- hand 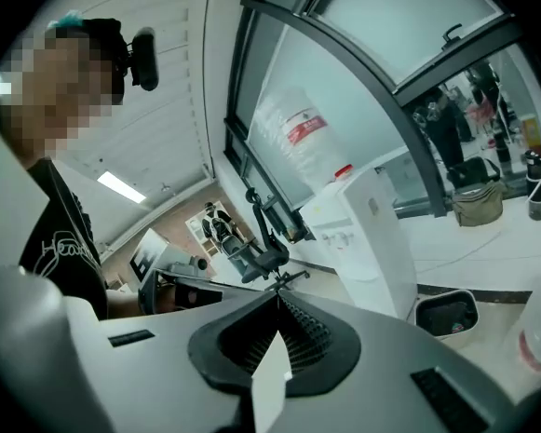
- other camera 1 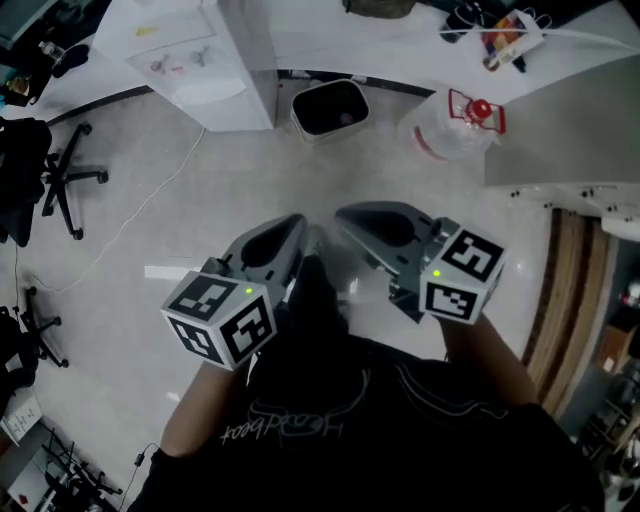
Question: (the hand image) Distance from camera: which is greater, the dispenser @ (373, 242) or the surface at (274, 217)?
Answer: The surface at (274, 217)

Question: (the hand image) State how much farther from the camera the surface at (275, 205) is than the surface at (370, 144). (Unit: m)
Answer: Approximately 1.92 meters

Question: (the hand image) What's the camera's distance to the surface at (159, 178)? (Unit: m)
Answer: Approximately 2.64 meters

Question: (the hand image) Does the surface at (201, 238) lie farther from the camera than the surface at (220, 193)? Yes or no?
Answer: No

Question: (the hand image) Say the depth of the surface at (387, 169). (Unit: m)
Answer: Approximately 0.74 meters

